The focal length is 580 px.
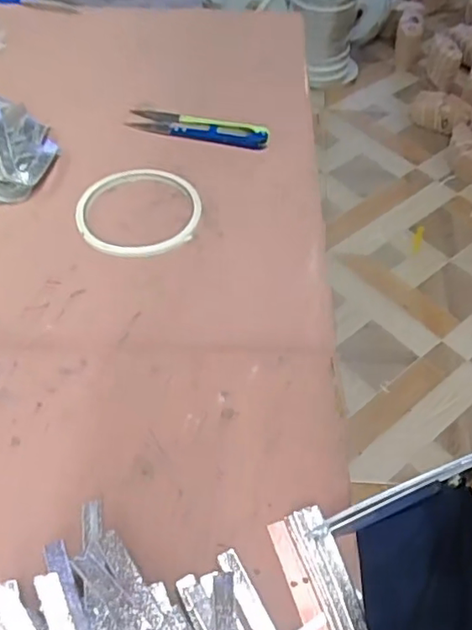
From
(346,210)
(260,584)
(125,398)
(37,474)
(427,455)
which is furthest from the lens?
(346,210)

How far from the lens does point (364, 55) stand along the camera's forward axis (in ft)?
6.520

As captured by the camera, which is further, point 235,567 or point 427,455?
point 427,455

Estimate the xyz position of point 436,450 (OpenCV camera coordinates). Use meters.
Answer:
(0.386, 0.264, 1.082)

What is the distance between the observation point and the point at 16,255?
1.380 feet

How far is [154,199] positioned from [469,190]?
135.6 cm

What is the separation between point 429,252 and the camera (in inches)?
57.55

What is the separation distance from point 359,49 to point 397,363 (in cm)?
123.0

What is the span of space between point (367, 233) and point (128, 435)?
128.1 cm

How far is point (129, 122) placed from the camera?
0.523 m

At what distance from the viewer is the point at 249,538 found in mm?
263

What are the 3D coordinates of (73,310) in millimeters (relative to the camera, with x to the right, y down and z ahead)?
(-104, -1, 385)

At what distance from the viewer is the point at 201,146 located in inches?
19.77

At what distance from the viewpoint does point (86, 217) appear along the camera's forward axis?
0.438 m

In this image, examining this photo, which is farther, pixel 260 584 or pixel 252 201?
pixel 252 201

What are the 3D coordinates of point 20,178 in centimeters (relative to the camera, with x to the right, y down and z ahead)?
(-15.5, -9.5, 45.1)

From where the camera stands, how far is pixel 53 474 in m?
0.286

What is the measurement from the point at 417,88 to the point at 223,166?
1653 mm

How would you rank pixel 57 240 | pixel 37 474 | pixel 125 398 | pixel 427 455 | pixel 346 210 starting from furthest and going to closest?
pixel 346 210
pixel 427 455
pixel 57 240
pixel 125 398
pixel 37 474

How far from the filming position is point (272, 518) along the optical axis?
0.269 metres

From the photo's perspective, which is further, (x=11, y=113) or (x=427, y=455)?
(x=427, y=455)

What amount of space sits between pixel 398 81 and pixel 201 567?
78.48 inches
